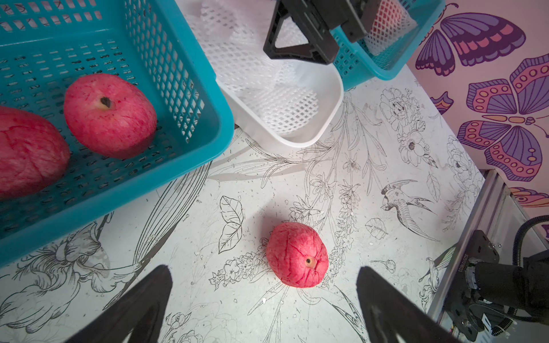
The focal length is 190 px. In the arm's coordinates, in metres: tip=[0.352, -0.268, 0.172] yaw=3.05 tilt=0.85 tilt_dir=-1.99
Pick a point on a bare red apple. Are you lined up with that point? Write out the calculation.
Bare red apple: at (297, 258)
Where the gripper would land if lowered straight down: (221, 253)
Gap right in the image: about 0.072 m
Gap up in the image: about -0.003 m
Image right, in the arm's axes = (cos(yaw), sin(yaw)) = (cos(3.05), sin(3.05)) = (-0.996, 0.091)
Image up, in the arm's axes = (-sin(yaw), cos(yaw)) = (-0.091, -0.996)
Move = gap right * image right + gap up * image up = 0.072 * (-0.996, 0.091) + (-0.003) * (-0.091, -0.996) = (-0.071, 0.010) m
New position = tip + move = (0.352, -0.268) + (-0.071, 0.010) = (0.281, -0.258) m
Length of the move = sqrt((-0.071)^2 + 0.010^2) = 0.072 m
Lined up (within 0.02 m)? 0.072 >= 0.02, so no
